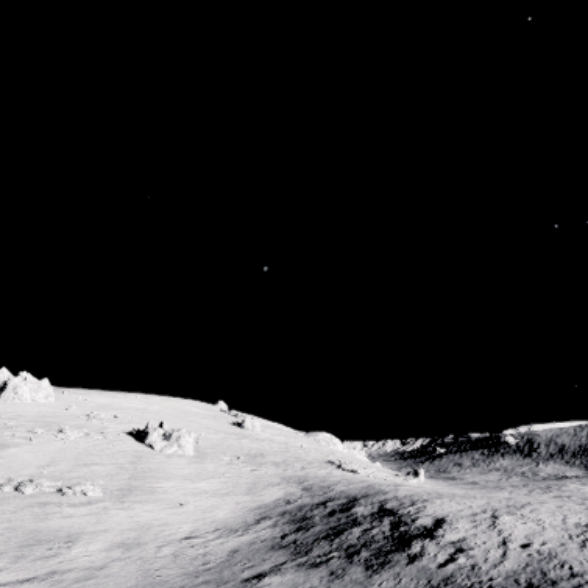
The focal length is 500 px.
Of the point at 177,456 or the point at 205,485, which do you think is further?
the point at 177,456

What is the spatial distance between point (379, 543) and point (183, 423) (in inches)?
2088

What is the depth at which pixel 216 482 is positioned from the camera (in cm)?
4290

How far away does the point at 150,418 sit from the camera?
67543 mm

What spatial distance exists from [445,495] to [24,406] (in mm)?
49708

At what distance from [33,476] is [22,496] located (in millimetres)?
5251

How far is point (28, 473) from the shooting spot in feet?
124

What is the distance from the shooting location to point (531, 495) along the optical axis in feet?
171

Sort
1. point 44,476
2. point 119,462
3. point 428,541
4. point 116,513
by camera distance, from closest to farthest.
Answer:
1. point 428,541
2. point 116,513
3. point 44,476
4. point 119,462

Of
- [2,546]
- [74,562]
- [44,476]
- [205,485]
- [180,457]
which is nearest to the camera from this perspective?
[74,562]

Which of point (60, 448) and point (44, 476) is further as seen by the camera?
point (60, 448)

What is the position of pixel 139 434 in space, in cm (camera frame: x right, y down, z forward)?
(-1824, 1725, 5766)

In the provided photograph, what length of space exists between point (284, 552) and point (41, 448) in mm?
32114

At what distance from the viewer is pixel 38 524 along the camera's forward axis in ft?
90.6

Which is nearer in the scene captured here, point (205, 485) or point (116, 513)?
point (116, 513)

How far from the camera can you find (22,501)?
31.5 metres

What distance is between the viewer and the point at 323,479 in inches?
1804

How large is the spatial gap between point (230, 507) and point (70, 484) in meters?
12.3

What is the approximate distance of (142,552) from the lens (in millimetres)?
24335

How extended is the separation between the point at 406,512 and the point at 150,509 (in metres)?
17.6

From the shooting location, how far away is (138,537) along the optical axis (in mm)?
27329

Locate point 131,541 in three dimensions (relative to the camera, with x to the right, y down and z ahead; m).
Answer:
(-9.08, 14.14, 26.44)

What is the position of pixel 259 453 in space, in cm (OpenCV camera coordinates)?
(-430, 2063, 6051)
